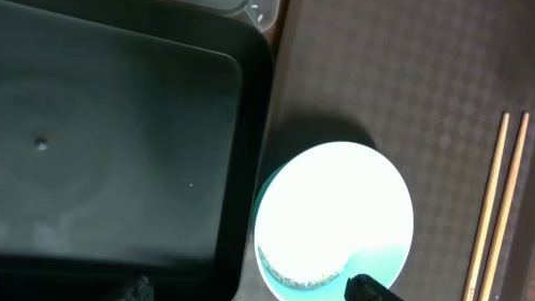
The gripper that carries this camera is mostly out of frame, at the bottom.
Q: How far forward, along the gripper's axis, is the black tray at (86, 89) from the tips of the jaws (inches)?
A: around 6.1 inches
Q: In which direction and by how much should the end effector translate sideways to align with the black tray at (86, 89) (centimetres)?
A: 10.5 centimetres to the left
